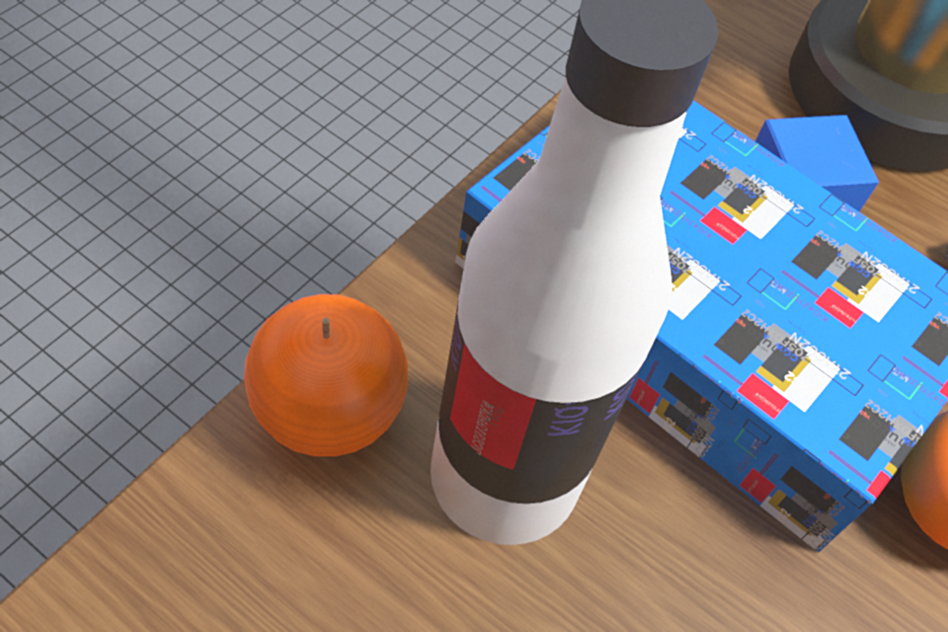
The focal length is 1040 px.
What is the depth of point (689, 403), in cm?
40.7
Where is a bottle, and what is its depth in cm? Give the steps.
Location: (569, 276)
Edge pixels: (468, 248), (670, 284)
Size in pixels = √((670 - 468)² + (284 - 248)²) = 205 px
Real size ≈ 5.7 cm
Distance from the camera = focal length × real size / size in pixels = 1040 × 5.7 / 205 = 28.9 cm
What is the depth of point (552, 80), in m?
1.418
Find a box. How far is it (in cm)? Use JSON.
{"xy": [779, 329], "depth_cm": 40.3}
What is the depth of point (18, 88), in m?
1.309
